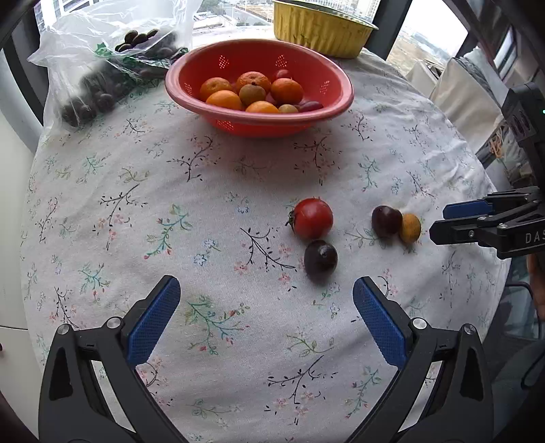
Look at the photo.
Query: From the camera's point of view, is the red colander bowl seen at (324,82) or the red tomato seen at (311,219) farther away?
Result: The red colander bowl.
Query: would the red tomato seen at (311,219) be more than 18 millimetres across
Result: Yes.
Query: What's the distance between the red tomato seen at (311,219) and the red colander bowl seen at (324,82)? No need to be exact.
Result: Roughly 0.18 metres.
